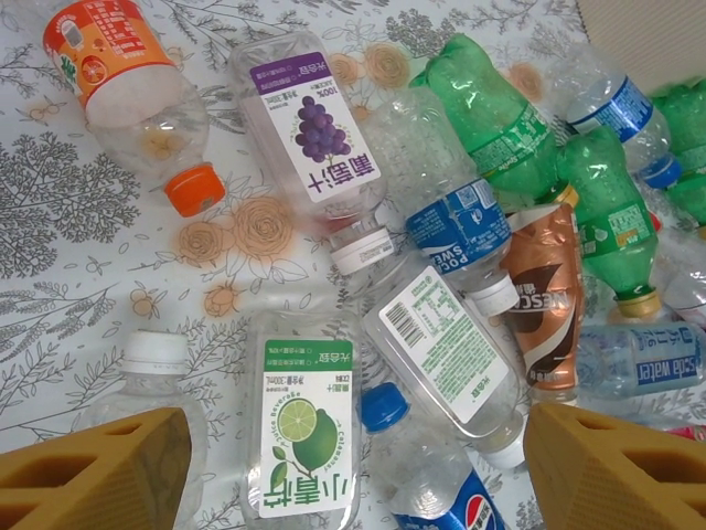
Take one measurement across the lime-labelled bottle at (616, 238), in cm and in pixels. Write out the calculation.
Physical span ≈ 15.7 cm
Opposite edges: (582, 136), (642, 316)
Span in the image = √((642 - 582)² + (316 - 136)²) = 190 px
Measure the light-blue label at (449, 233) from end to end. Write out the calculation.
Physical span ≈ 5.8 cm
Opposite edges: (421, 249), (499, 207)
Span in the image = √((499 - 421)² + (249 - 207)²) = 89 px
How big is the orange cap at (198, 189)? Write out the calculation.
Physical span ≈ 2.9 cm
Opposite edges: (171, 203), (218, 179)
Span in the image = √((218 - 171)² + (203 - 179)²) = 53 px
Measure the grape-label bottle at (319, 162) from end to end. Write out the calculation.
Physical span ≈ 16.0 cm
Opposite edges: (263, 40), (367, 265)
Span in the image = √((367 - 263)² + (265 - 40)²) = 248 px
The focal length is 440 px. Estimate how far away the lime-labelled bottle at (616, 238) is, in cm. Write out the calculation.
Distance = focal length × physical span / span in the image = 440 × 15.7 / 190 = 36.4 cm
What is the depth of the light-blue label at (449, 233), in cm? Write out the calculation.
Distance = focal length × physical span / span in the image = 440 × 5.8 / 89 = 28.7 cm
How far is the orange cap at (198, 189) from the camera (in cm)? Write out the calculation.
Distance = focal length × physical span / span in the image = 440 × 2.9 / 53 = 24.1 cm
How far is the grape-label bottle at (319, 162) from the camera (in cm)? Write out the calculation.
Distance = focal length × physical span / span in the image = 440 × 16.0 / 248 = 28.4 cm
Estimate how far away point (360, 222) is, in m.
0.277
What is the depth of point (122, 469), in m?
0.069
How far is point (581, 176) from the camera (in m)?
0.351
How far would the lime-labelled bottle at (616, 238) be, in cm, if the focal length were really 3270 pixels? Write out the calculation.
Distance = focal length × physical span / span in the image = 3270 × 15.7 / 190 = 270.2 cm
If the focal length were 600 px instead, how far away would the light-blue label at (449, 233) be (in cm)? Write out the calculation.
Distance = focal length × physical span / span in the image = 600 × 5.8 / 89 = 39.1 cm
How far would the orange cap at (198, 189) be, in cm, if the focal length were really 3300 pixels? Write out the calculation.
Distance = focal length × physical span / span in the image = 3300 × 2.9 / 53 = 180.6 cm
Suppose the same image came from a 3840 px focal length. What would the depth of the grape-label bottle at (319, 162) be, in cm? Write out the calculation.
Distance = focal length × physical span / span in the image = 3840 × 16.0 / 248 = 247.7 cm
